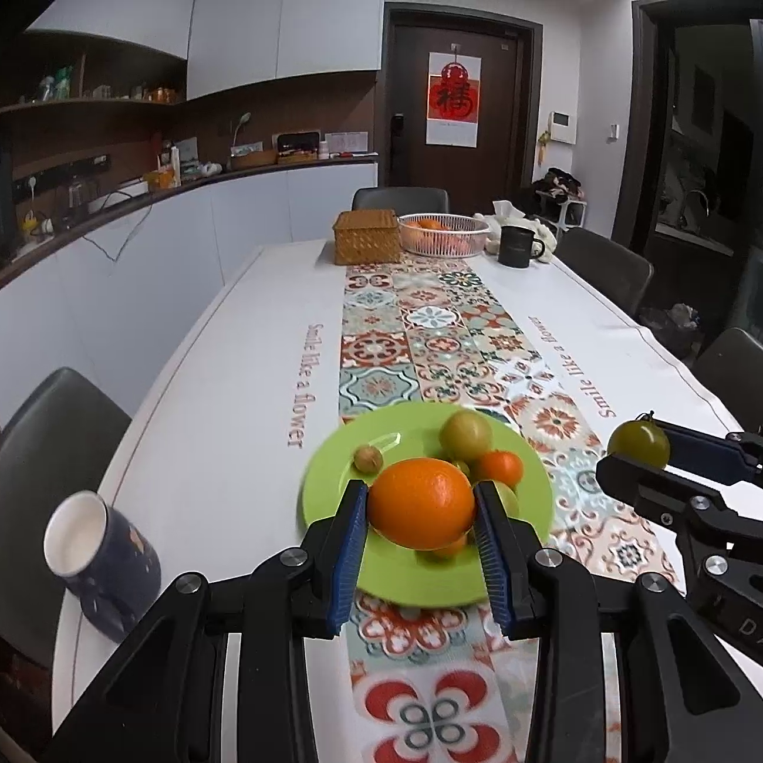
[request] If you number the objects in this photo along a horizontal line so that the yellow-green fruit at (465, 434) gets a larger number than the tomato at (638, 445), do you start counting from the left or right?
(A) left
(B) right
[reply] B
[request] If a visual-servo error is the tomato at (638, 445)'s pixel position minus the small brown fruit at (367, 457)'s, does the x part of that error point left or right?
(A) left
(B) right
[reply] B
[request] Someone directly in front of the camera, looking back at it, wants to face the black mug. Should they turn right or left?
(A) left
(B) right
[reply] A
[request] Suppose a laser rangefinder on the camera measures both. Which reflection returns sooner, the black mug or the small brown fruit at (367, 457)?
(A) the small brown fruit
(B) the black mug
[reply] A
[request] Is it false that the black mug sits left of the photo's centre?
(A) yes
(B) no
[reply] A
